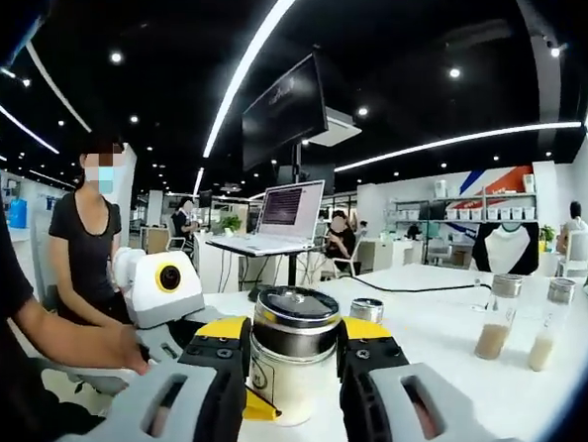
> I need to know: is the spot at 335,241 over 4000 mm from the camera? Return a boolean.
False
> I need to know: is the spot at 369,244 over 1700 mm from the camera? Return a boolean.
True
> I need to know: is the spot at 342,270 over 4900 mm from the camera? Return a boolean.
False
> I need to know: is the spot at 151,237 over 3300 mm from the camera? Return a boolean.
True
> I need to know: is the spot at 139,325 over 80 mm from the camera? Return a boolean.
True
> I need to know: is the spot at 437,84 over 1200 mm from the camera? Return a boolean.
True
